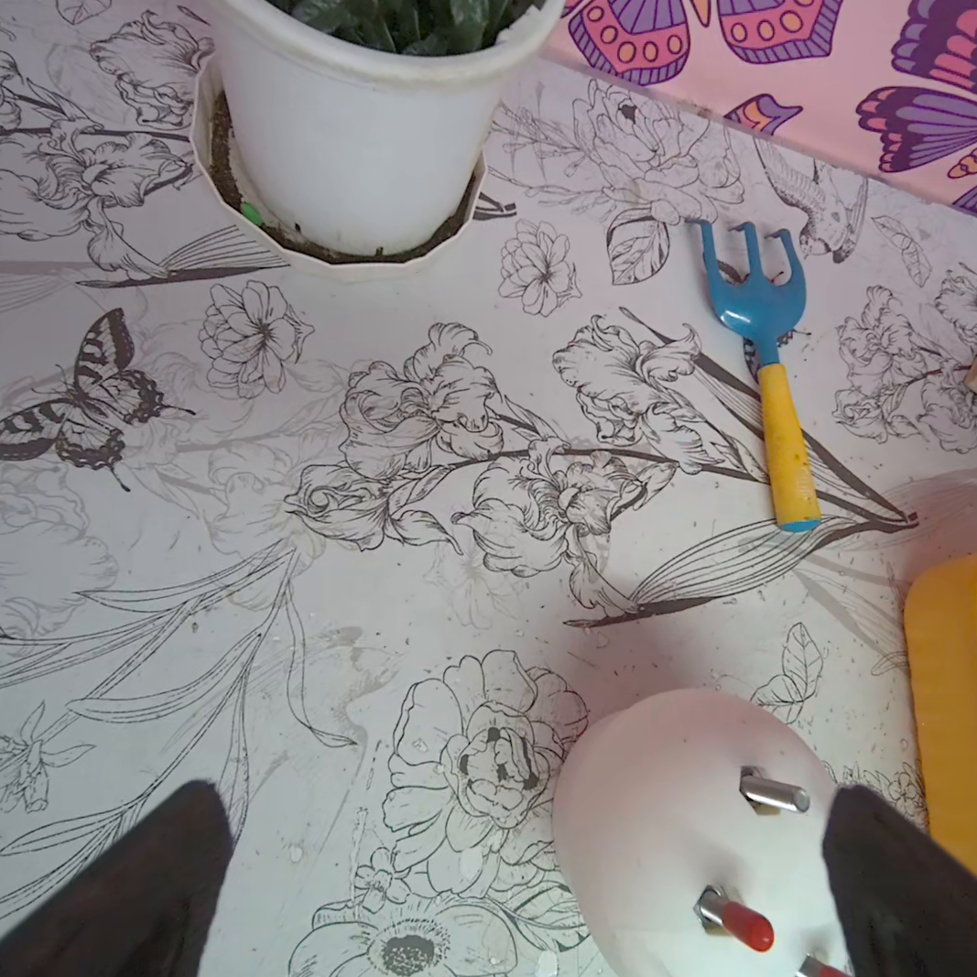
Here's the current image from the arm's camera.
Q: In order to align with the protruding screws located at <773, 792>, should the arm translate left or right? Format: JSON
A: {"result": "right"}
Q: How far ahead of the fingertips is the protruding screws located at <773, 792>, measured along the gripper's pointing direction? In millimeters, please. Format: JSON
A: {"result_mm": 85}
